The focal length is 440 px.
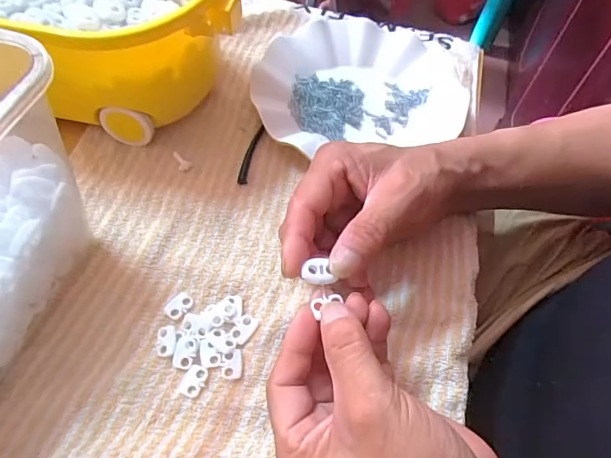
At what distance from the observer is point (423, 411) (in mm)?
189

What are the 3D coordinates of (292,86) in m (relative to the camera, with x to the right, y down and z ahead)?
(-0.011, -0.127, 0.392)

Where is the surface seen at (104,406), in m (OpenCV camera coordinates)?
(-0.117, 0.103, 0.254)

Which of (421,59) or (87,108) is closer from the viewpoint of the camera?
(87,108)

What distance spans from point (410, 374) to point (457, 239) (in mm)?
103

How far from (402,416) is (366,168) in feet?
0.46

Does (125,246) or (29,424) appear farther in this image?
(125,246)

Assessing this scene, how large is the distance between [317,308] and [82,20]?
0.26 m

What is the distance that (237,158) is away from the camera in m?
0.36

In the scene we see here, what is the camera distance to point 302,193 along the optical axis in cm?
25.6

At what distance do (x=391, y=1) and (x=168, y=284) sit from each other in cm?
147.7

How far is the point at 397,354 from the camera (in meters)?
0.28

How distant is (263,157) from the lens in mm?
361

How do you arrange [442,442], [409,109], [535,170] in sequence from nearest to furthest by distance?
1. [442,442]
2. [535,170]
3. [409,109]

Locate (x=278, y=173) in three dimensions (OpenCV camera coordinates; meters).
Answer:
(-0.022, -0.045, 0.352)

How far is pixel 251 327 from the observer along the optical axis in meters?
0.28

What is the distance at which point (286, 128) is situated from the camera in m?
0.36

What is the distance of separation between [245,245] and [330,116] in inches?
5.62

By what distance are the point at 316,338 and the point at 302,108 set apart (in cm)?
22.1

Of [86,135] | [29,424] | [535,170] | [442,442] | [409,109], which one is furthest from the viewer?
[409,109]

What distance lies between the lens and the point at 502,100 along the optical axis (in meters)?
1.23

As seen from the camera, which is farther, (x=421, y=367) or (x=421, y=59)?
(x=421, y=59)

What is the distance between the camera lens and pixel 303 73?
40.6 cm
